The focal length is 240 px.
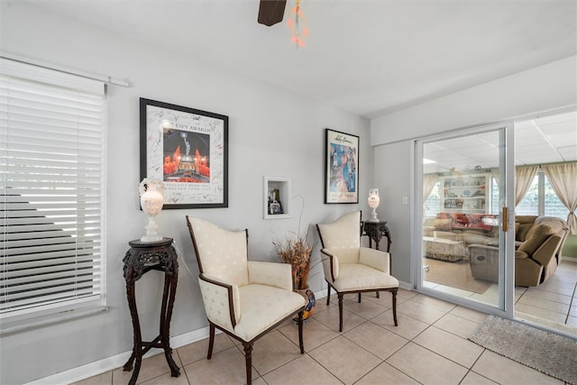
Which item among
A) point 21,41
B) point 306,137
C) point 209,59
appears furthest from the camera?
point 306,137

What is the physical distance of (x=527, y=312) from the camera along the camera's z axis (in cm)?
265

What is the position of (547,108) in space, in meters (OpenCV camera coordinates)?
(2.38, -0.77, 2.21)

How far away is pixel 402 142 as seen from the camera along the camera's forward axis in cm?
342

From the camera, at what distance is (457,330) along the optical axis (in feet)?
7.47

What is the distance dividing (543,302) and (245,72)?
4.36 metres

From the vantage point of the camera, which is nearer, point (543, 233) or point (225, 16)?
point (225, 16)

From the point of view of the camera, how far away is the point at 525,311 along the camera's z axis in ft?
8.80

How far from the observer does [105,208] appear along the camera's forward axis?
5.80 feet

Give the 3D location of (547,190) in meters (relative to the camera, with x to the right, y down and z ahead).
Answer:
(5.73, -0.04, 5.30)

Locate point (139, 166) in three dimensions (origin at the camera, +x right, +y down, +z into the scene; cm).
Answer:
(-117, -21, 189)

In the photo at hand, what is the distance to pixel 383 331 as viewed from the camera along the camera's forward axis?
7.44ft

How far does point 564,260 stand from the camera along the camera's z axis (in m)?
4.99

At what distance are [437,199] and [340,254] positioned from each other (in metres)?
1.53

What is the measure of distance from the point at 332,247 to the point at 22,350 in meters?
2.60

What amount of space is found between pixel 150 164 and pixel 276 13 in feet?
4.79

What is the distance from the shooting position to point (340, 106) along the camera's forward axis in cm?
329

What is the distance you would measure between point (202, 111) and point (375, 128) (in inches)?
104

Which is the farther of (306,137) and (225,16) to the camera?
(306,137)

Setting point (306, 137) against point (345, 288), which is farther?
point (306, 137)

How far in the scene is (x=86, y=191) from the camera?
68.1 inches

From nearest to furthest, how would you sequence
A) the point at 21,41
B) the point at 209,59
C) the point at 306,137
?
the point at 21,41
the point at 209,59
the point at 306,137

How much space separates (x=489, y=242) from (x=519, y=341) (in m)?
1.01
